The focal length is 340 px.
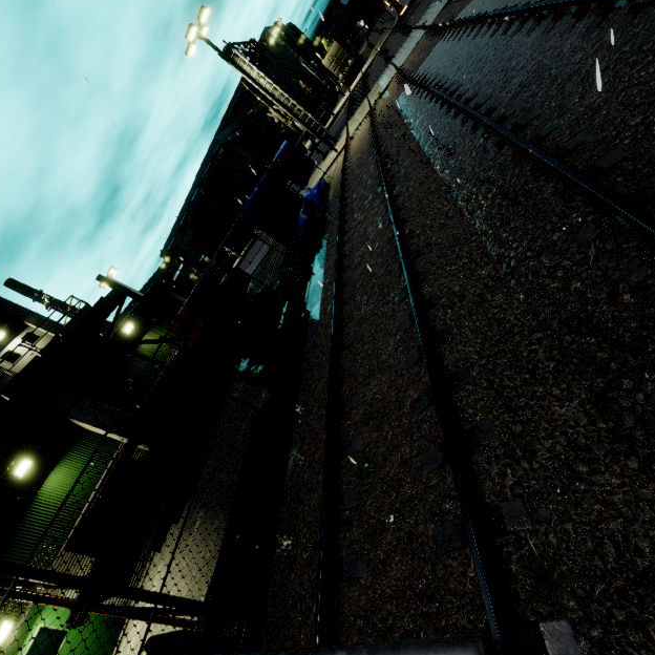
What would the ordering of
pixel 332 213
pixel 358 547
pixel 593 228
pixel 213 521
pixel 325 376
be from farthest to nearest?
pixel 332 213 → pixel 213 521 → pixel 325 376 → pixel 358 547 → pixel 593 228

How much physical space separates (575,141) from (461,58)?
810cm

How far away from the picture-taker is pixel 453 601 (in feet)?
9.20

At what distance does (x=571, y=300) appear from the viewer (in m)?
3.34

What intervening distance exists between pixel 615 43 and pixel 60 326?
26.9 metres

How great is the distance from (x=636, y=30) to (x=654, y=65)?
40.7 inches

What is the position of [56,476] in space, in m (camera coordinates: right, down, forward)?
(-8.82, 4.82, 10.94)

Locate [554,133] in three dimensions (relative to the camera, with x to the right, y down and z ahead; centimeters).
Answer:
(320, -273, 471)

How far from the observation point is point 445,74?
10502 mm

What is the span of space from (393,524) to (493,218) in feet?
14.4

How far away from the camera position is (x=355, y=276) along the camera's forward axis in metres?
8.25

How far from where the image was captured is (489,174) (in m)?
5.60

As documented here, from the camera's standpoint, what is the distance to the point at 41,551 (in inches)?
385

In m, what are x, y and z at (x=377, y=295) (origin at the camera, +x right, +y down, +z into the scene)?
(1.01, -0.66, 6.77)

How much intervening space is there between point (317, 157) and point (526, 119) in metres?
31.1

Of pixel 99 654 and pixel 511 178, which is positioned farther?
pixel 99 654

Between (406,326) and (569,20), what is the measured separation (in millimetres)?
6219

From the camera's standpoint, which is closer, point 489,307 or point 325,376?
point 489,307

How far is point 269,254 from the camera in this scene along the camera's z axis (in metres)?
25.7

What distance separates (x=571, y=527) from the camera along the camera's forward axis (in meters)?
2.44

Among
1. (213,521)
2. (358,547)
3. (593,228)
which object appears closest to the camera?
(593,228)

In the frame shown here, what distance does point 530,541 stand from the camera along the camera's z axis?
257 cm

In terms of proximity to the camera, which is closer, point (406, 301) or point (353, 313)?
point (406, 301)
